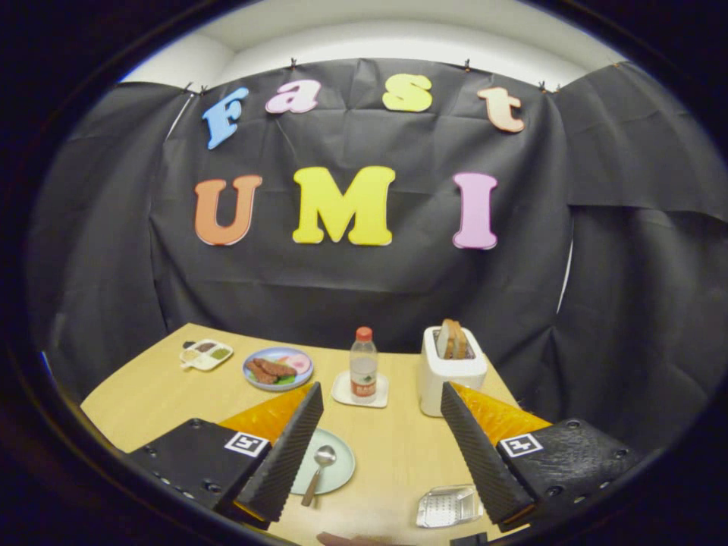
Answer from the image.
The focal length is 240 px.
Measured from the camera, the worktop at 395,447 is 35.5 centimeters away.
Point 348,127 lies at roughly 79.2 centimeters from the camera.
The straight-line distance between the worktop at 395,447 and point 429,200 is 83.0 centimeters.
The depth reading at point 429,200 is 79.5 centimeters.
